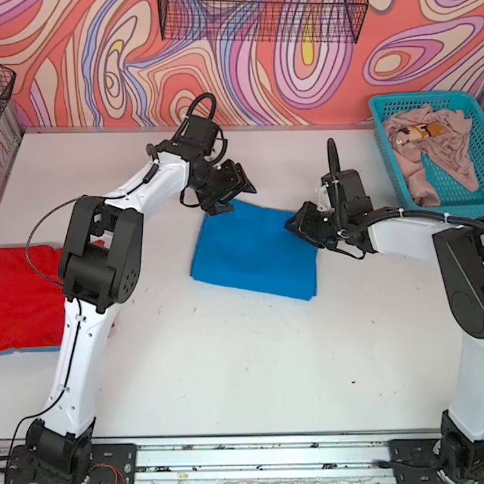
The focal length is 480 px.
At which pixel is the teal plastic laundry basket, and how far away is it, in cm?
(446, 156), 117.5 cm
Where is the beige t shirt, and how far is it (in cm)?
(444, 136), 117.8 cm
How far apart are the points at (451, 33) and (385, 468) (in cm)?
89.0
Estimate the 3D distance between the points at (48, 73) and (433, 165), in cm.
96.6
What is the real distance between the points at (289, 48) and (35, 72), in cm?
61.1
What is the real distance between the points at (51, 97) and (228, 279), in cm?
66.0
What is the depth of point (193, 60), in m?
1.133
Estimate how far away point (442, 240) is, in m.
0.560
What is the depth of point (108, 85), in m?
1.183
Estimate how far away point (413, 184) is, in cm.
100.4
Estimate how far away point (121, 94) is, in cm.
120.1
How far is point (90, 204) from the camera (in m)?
0.623
